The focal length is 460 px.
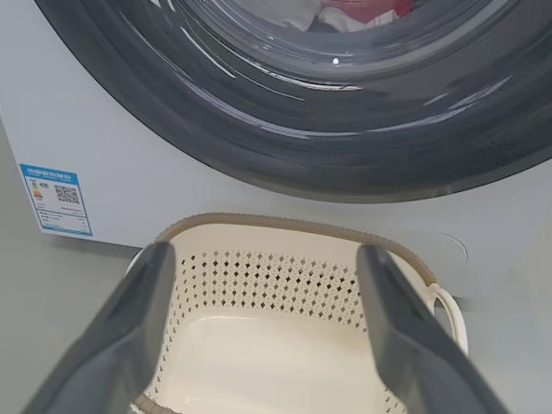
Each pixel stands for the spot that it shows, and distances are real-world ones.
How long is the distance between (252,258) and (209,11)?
266mm

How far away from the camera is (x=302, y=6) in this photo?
438 millimetres

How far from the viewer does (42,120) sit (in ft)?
1.527

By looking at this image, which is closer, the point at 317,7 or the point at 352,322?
the point at 317,7

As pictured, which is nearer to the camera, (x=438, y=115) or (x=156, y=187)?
(x=438, y=115)

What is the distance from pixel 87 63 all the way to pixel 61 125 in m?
0.117

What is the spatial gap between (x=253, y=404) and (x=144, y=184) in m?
0.270

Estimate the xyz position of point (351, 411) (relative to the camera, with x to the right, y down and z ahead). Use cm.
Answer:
(8.3, 22.8, 50.1)

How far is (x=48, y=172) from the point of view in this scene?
0.514m

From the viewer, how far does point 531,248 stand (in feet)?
2.463

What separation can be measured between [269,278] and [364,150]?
0.722 ft

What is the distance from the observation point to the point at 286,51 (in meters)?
0.394

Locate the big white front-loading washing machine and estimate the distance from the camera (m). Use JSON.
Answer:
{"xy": [95, 134], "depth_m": 0.468}

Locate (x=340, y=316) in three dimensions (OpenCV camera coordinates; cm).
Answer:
(8.0, 13.8, 56.6)

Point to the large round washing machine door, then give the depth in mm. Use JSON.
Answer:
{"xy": [516, 124], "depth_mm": 362}

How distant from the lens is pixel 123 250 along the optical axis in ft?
2.059

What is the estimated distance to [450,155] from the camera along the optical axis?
0.385 meters

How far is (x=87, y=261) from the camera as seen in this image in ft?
1.984

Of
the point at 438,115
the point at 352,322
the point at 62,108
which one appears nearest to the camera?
the point at 438,115
